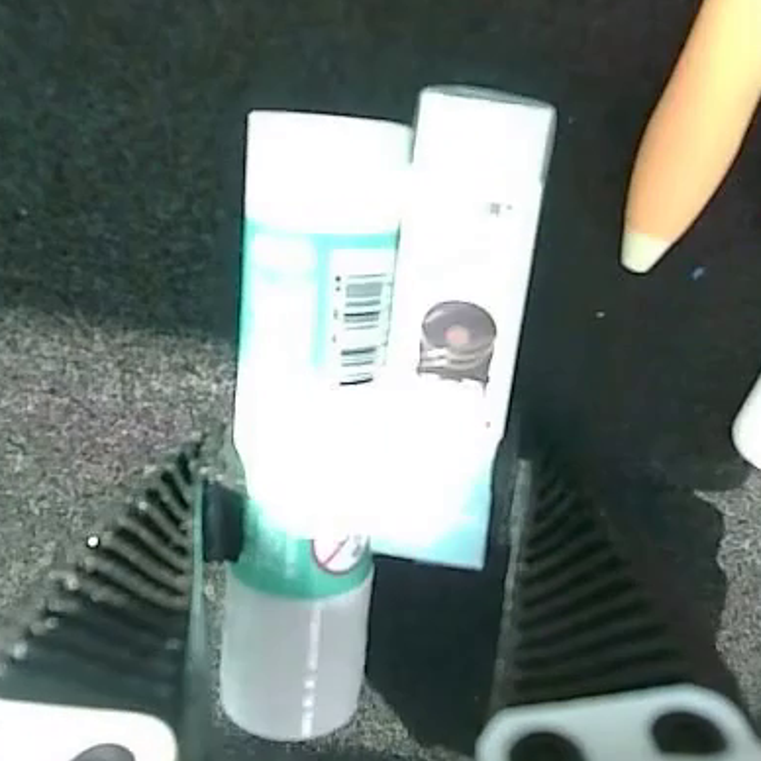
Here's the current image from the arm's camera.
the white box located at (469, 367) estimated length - 6.4 centimetres
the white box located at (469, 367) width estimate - 1.6 centimetres
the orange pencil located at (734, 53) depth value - 10.2 centimetres
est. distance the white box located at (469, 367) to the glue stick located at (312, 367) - 2.0 centimetres
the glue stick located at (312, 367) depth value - 11.5 centimetres
